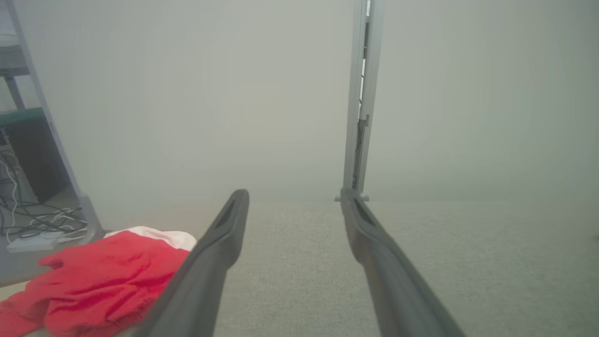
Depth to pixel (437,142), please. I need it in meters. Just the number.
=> 0.695
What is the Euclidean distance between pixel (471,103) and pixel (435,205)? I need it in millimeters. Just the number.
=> 394
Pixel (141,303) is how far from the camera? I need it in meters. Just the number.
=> 0.221
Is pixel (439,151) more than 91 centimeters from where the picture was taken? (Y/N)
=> N
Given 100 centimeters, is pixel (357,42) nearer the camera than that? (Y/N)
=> Y
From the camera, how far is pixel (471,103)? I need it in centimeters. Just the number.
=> 64.2
